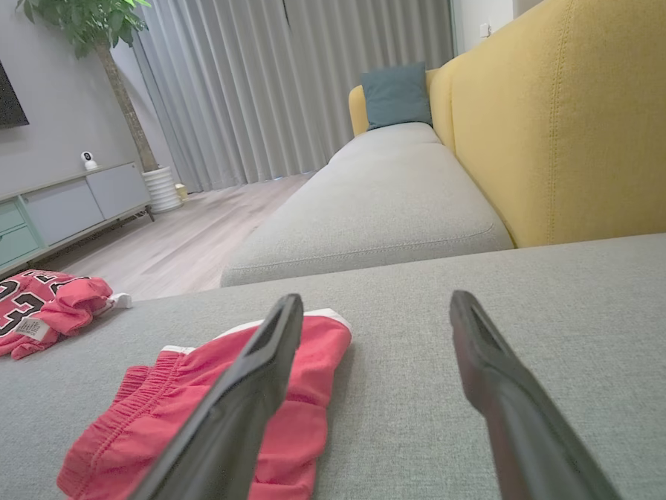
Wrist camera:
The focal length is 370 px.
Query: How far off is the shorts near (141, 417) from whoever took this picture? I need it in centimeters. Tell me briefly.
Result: Close to 21.7 cm.
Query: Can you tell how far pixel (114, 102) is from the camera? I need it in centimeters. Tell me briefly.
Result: The camera is 349.3 cm from pixel (114, 102).
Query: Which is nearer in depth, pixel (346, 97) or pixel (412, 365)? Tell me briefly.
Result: That would be pixel (412, 365).
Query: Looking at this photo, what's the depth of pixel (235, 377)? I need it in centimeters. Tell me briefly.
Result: 8.0 cm, roughly.
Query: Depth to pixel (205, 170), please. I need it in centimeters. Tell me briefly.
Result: Pixel (205, 170) sits about 414.1 cm away.
